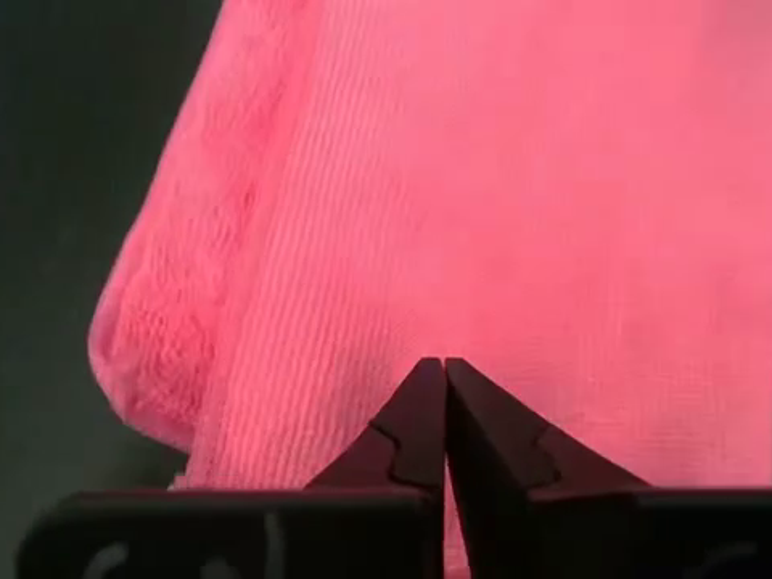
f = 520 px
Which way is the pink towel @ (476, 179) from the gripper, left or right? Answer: Right.
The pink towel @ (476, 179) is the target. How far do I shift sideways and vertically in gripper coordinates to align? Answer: 1.1 cm to the right / 3.7 cm up.
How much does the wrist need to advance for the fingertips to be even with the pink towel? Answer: Approx. 4.7 cm.
